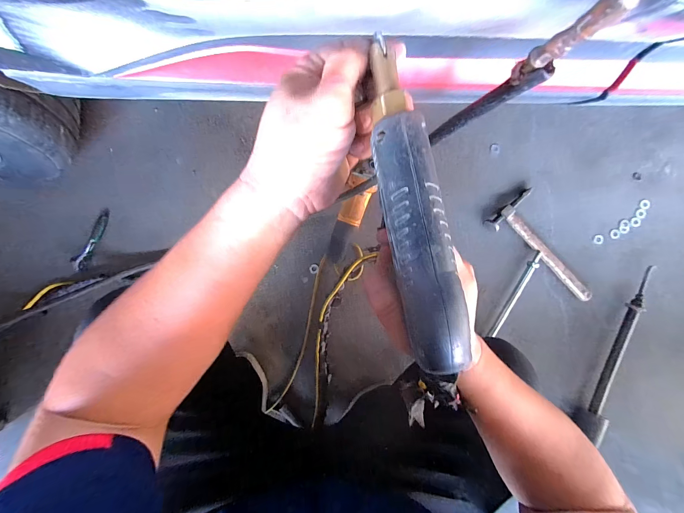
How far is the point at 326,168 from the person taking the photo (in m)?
0.200

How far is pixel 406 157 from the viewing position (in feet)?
0.575

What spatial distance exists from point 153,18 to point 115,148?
64.8cm

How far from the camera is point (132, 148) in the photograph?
2.415 ft

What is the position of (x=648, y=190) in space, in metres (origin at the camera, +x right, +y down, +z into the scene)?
(0.768, -0.166, 0.719)

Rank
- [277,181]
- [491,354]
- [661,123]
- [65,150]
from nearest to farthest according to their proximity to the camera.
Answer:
[277,181] < [491,354] < [65,150] < [661,123]

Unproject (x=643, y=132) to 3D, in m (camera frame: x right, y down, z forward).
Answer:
(0.735, -0.302, 0.700)

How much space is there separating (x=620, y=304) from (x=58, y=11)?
1.093m

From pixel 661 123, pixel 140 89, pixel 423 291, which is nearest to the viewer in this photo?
pixel 423 291

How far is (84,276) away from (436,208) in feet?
3.096

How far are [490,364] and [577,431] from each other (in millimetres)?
133

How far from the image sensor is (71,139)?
1.935ft

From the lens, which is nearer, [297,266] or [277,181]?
[277,181]

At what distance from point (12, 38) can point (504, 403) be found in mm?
564

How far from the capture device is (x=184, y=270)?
20.9cm

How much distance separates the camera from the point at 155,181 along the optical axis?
2.514 ft

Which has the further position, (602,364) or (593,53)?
(602,364)

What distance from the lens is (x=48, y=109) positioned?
512mm

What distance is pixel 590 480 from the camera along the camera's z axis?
0.271m

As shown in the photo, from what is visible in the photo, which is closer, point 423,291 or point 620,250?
point 423,291

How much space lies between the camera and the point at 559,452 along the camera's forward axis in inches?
10.82

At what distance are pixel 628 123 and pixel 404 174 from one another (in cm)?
89.6

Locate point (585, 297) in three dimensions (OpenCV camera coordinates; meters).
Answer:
(0.588, 0.100, 0.694)
